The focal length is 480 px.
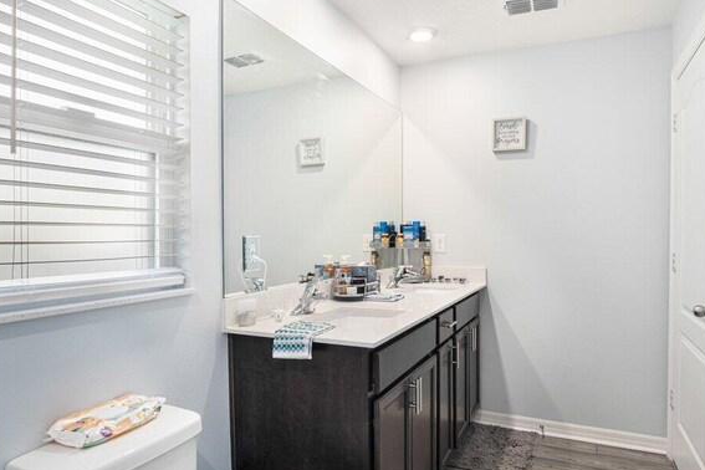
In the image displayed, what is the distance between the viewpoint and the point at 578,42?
9.64ft

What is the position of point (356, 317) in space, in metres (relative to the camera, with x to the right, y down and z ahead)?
(0.02, 0.35, 2.05)

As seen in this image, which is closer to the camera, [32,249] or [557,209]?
[32,249]

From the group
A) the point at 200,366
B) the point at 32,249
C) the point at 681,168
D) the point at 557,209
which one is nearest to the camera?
the point at 32,249

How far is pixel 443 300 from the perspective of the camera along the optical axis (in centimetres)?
237

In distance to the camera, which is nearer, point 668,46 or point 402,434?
point 402,434

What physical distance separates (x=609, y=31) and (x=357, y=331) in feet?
7.94

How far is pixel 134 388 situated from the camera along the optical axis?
144cm

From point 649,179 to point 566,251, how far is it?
2.00ft

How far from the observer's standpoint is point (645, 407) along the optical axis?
274cm

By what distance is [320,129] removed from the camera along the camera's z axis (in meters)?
2.48

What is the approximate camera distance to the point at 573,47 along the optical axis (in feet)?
9.69

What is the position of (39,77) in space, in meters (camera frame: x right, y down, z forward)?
(-0.79, -0.40, 1.24)

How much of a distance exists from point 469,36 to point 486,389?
7.34 feet

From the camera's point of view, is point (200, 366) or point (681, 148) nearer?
point (200, 366)

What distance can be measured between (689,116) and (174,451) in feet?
8.45

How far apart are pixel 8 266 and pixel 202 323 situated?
2.10 ft

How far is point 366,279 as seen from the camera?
2.51m

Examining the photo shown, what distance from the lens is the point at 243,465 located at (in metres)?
1.76

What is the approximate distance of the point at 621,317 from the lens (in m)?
2.81

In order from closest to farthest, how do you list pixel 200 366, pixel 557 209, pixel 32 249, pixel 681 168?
pixel 32 249
pixel 200 366
pixel 681 168
pixel 557 209

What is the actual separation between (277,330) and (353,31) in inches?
74.1

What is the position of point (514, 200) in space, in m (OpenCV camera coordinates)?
(1.04, -0.22, 3.07)
